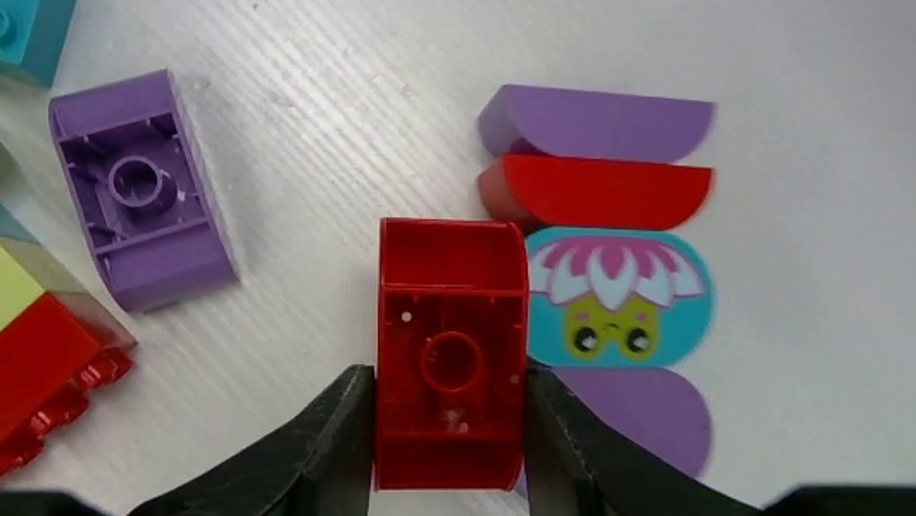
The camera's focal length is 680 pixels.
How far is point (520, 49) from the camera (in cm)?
21.7
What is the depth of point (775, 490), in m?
0.227
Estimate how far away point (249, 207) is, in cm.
20.0
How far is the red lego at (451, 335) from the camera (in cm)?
15.1
